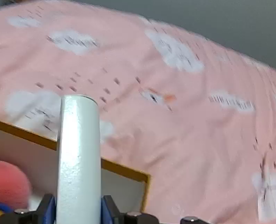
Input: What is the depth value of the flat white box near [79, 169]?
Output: The flat white box near [79, 169] sits 5.0 inches from the camera.
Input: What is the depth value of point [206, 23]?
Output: Point [206, 23] sits 76.6 inches from the camera.
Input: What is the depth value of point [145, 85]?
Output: Point [145, 85] sits 27.0 inches from the camera.
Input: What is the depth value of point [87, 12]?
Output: Point [87, 12] sits 40.3 inches from the camera.
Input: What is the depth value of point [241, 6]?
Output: Point [241, 6] sits 71.2 inches from the camera.
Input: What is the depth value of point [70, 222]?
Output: Point [70, 222] sits 4.3 inches from the camera.
